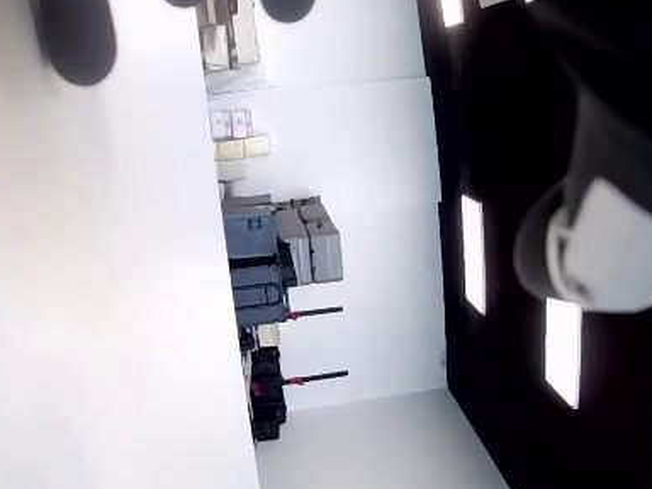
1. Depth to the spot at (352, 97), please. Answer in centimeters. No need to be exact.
444 cm
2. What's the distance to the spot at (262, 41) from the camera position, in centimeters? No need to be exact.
437 cm
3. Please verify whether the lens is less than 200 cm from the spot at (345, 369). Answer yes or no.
No
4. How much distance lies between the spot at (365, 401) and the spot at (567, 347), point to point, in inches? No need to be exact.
86 in
